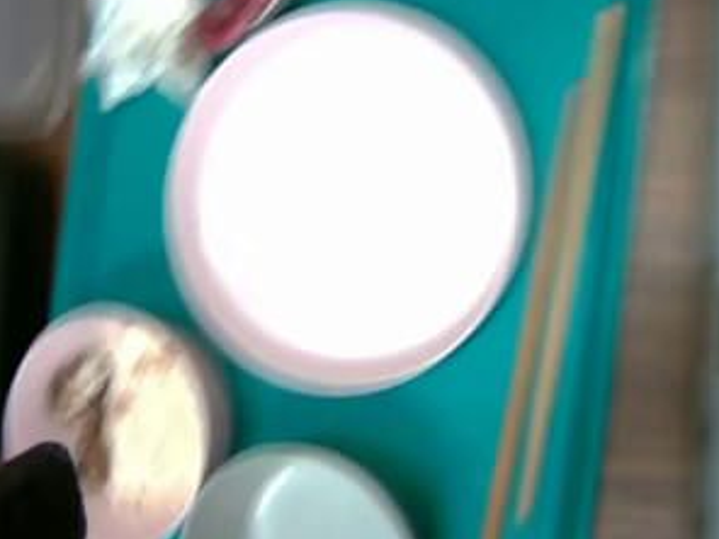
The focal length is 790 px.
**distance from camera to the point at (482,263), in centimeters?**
36.6

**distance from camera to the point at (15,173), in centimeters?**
46.2

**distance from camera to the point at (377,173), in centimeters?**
39.0

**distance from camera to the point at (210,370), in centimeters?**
41.9

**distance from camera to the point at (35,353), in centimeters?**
42.9

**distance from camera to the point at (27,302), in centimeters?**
46.4

